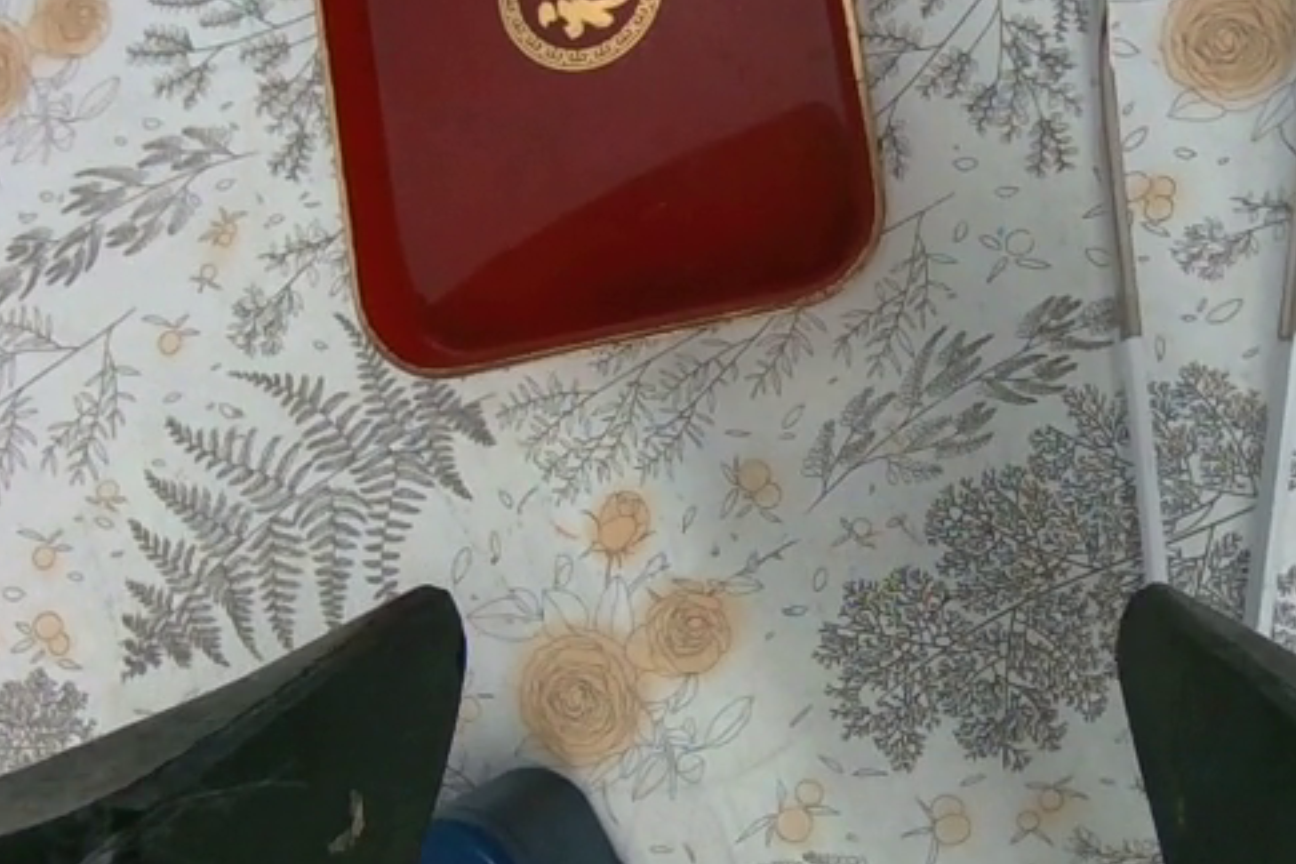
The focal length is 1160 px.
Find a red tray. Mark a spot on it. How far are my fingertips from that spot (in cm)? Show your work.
Where the fingertips would meet: pixel (788, 614), depth ≈ 14.9 cm
Red tray: pixel (588, 140), depth ≈ 36.6 cm
Forward = object depth − fingertip depth = 36.6 − 14.9 = 21.7 cm
Right of the fingertips ≈ -6.5 cm
Down from the fingertips ≈ -12.4 cm
Total distance = √(forward² + right² + down²) = √(21.7² + (-6.5)² + (-12.4)²) = 25.8 cm
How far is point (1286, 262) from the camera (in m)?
0.331
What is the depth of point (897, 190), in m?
0.351
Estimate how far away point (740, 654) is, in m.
0.355
